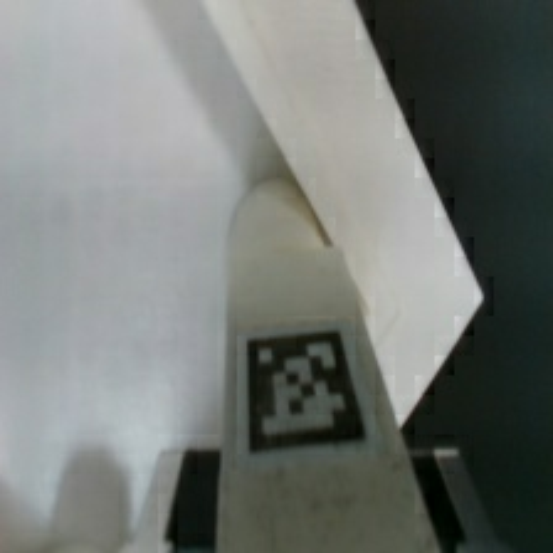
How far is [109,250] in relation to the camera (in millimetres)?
133

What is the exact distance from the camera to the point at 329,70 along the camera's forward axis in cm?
10.2

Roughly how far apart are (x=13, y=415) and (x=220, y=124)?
3.83 inches

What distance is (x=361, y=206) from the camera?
0.112 meters

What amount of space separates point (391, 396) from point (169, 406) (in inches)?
3.24

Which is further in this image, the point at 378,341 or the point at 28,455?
the point at 28,455

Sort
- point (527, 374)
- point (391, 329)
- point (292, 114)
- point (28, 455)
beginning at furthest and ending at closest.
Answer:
point (527, 374), point (28, 455), point (391, 329), point (292, 114)

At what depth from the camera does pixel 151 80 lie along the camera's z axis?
0.122m

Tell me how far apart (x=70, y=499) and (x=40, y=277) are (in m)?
0.054

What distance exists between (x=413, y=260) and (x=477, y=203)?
0.047 m

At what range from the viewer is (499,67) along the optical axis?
0.138m

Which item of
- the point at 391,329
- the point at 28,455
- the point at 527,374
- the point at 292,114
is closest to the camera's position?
the point at 292,114

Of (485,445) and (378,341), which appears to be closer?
(378,341)

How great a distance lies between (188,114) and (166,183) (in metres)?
0.015

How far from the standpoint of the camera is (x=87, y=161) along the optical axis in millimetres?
125

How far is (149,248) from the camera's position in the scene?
0.135 m

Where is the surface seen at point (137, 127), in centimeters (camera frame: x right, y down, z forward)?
(-4.6, -2.6, 12.5)

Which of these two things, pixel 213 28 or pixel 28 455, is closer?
pixel 213 28

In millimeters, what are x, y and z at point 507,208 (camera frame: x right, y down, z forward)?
(88, -14, 151)

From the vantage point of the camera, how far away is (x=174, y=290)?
139 mm

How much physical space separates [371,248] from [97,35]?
0.293ft

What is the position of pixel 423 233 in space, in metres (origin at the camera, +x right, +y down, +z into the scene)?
(0.043, -0.007, 0.118)

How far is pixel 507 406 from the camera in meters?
0.175
